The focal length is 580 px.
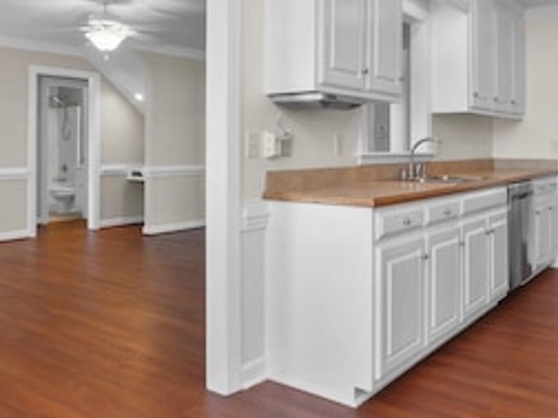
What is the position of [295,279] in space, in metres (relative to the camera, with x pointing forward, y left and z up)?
(2.88, -0.10, -0.33)

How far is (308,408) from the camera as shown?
269 centimetres

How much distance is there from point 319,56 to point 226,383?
62.4 inches

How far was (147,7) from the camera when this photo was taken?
560 cm

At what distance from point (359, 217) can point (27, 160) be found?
5937 millimetres

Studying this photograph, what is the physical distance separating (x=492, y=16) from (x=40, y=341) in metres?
4.10

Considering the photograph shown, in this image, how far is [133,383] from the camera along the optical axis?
3037mm

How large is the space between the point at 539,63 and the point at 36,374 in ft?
16.0

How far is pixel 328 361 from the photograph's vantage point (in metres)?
2.77

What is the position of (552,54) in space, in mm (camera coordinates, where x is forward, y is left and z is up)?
(5206, -2671, 1508)

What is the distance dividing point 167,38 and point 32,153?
2.18 m

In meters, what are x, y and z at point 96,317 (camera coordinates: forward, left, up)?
(4.14, 1.19, -0.69)

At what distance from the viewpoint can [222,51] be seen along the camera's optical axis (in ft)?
8.71

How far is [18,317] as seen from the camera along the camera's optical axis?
4180 mm

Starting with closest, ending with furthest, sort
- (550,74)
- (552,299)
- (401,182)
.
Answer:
1. (401,182)
2. (552,299)
3. (550,74)

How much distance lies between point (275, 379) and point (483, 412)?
996mm

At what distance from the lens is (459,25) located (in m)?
4.25

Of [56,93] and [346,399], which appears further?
[56,93]

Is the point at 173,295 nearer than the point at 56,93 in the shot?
Yes

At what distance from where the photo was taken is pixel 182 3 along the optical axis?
213 inches

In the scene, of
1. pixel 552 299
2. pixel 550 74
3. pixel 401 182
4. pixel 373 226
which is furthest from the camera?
pixel 550 74

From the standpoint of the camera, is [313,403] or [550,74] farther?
[550,74]

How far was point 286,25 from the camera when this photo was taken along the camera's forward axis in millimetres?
2747
